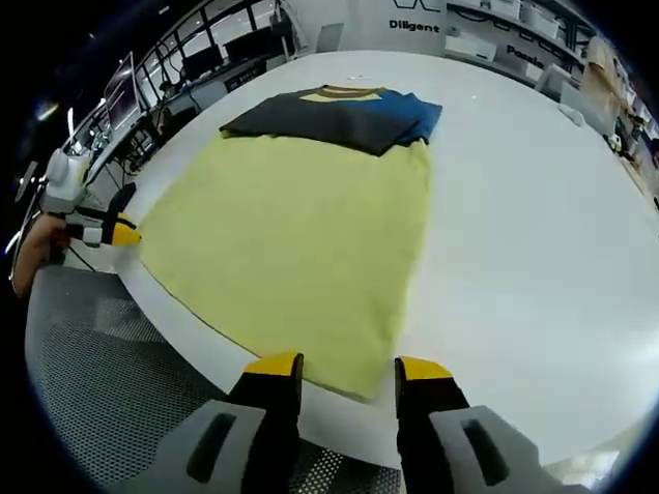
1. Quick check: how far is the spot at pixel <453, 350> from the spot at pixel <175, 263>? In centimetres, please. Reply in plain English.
Taking depth into account, the spot at pixel <453, 350> and the spot at pixel <175, 263> are 25.4 cm apart.
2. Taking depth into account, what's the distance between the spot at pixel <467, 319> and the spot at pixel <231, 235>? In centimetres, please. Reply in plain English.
The direct distance between the spot at pixel <467, 319> and the spot at pixel <231, 235> works out to 20.2 cm.
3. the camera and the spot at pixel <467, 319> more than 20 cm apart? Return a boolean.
false
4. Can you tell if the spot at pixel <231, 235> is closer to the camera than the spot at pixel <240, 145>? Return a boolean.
true
